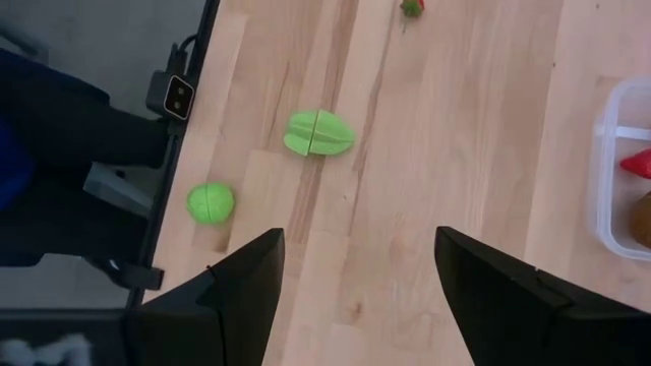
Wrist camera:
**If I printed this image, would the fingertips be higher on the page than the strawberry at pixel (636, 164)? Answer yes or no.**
No.

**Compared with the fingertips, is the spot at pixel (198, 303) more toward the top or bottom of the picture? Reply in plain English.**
The spot at pixel (198, 303) is closer to the bottom edge than the fingertips.

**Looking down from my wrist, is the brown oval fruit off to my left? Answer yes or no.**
No

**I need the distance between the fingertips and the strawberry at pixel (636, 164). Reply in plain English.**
The fingertips are 0.379 meters from the strawberry at pixel (636, 164).

